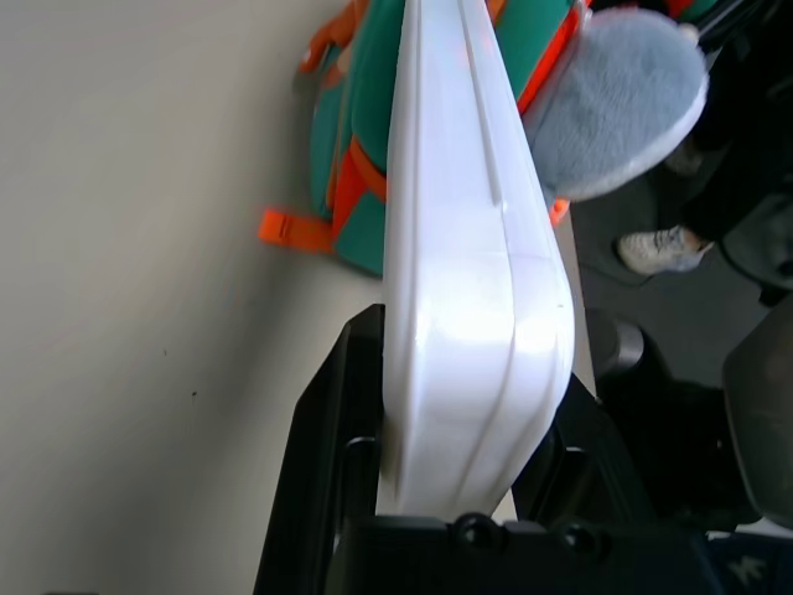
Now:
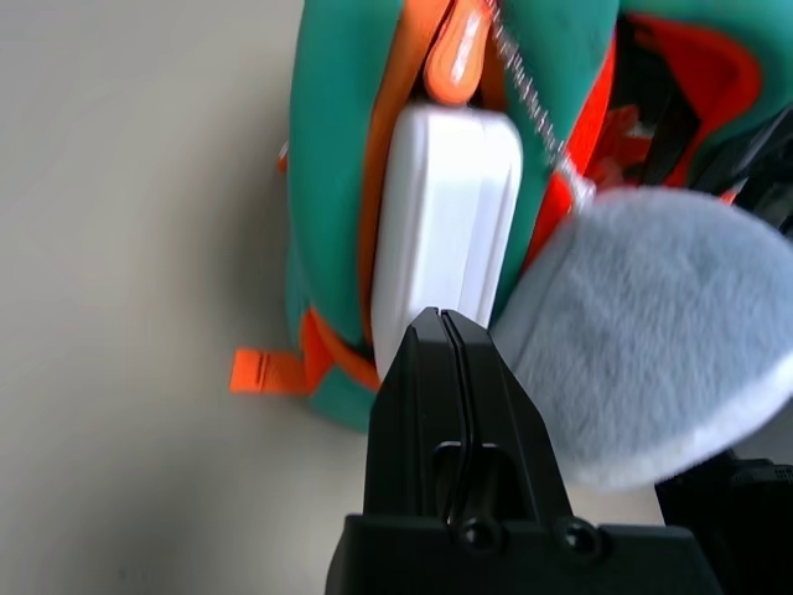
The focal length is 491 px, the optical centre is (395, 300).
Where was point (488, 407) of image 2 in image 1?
on the gripper
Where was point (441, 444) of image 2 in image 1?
on the gripper
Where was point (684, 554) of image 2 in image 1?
on the gripper
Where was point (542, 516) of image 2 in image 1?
on the gripper
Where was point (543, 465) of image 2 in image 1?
on the gripper
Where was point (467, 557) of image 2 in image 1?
on the gripper
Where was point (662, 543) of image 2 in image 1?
on the gripper
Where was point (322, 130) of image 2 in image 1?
out of view
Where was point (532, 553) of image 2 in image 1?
on the gripper
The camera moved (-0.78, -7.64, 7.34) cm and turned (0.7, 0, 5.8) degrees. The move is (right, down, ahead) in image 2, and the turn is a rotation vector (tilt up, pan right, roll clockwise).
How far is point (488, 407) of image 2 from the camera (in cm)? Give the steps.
Match in image 1: it moves with the camera, so can't triangulate
Estimated depth: about 9.1 cm
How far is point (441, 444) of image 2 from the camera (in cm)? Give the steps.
Match in image 1: it moves with the camera, so can't triangulate
Estimated depth: about 8.2 cm
